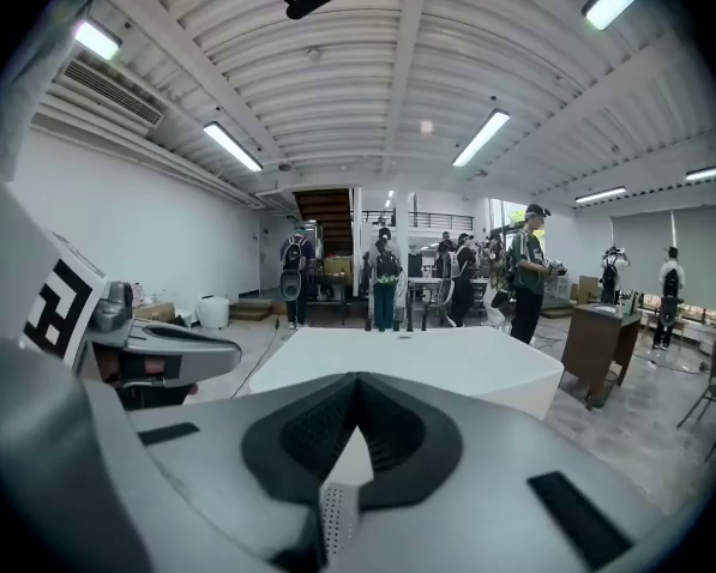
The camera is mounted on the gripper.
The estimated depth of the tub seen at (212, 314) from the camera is 2.55 metres.
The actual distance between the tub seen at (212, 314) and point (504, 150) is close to 5.43 metres.
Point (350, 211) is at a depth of 4.15 metres.
